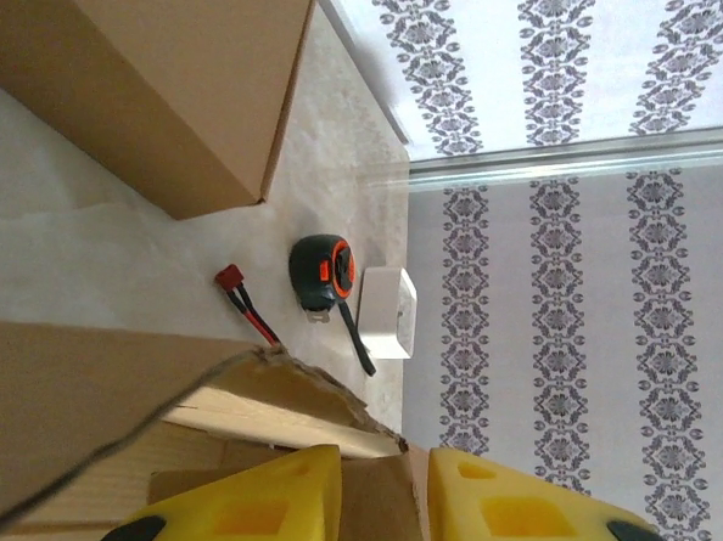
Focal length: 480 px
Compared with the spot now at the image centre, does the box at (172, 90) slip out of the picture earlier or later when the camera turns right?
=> earlier
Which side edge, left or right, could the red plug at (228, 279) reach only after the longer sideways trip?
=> right
